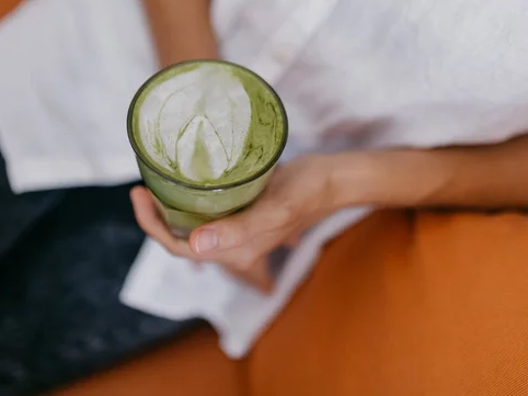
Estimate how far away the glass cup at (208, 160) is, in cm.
50.4
